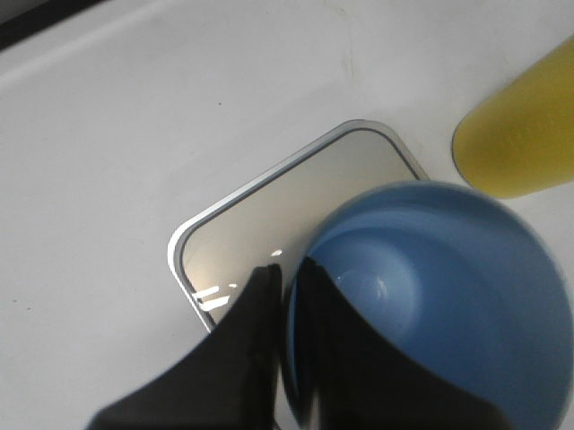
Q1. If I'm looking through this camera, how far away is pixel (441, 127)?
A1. Approximately 28.6 centimetres

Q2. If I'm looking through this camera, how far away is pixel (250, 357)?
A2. Approximately 7.5 centimetres

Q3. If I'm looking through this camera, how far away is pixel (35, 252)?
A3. Approximately 25.3 centimetres

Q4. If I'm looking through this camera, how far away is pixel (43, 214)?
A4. Approximately 25.8 centimetres

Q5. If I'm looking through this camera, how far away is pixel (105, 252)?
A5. Approximately 25.6 centimetres

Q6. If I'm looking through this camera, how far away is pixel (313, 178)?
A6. Approximately 23.5 centimetres

